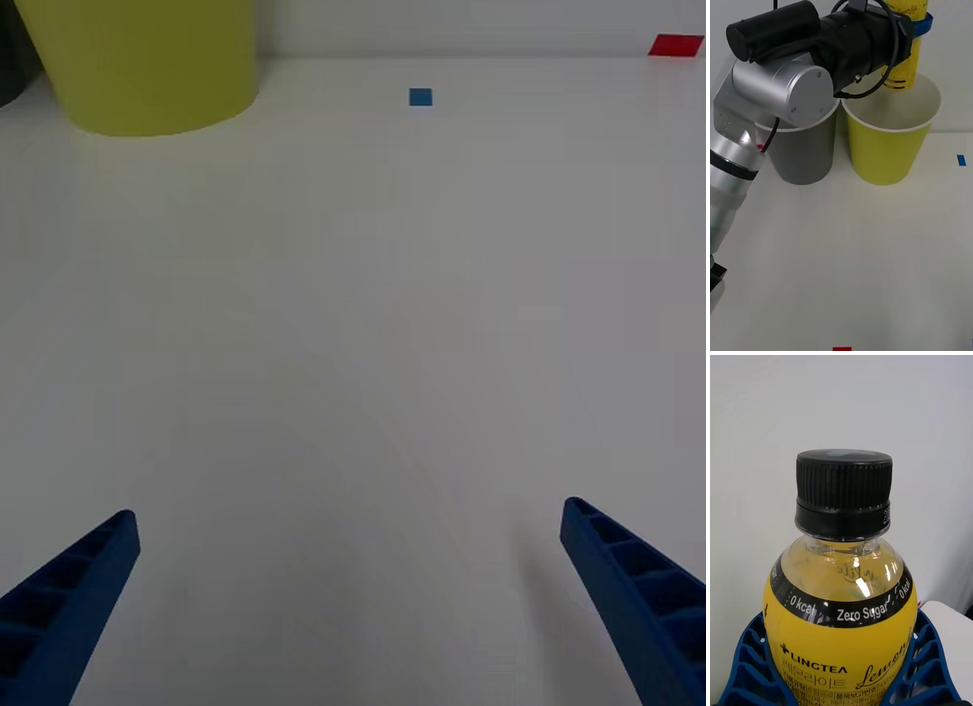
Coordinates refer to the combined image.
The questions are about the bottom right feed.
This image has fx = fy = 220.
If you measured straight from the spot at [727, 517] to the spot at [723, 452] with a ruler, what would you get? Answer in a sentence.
Measured point to point, the spot at [727, 517] and the spot at [723, 452] are 5.0 centimetres apart.

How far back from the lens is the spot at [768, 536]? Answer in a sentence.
Along the camera's viewing axis, the spot at [768, 536] is 20.4 centimetres out.

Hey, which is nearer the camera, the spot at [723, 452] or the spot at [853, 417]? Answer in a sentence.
Of the spot at [723, 452] and the spot at [853, 417], the one in front from the camera's view is the spot at [723, 452].

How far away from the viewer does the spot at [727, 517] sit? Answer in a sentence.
The depth of the spot at [727, 517] is 17.4 centimetres.

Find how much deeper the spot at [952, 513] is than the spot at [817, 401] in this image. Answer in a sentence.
The extra depth of the spot at [952, 513] over the spot at [817, 401] is 31.6 centimetres.

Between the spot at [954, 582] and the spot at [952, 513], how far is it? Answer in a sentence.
Measured in 3D, the distance from the spot at [952, 513] to the spot at [954, 582] is 33.3 centimetres.

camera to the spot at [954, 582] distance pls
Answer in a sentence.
Seen from the camera, the spot at [954, 582] lies at a depth of 72.8 centimetres.

